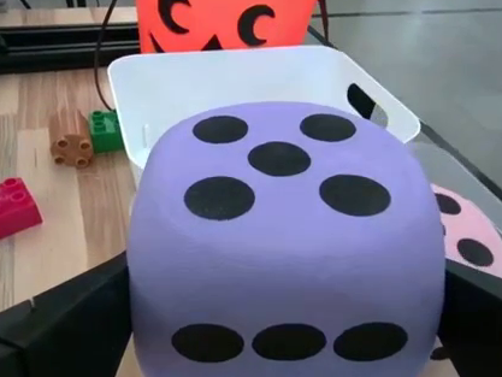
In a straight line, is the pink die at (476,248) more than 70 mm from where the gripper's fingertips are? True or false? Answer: true
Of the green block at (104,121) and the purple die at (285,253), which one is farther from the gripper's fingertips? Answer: the green block
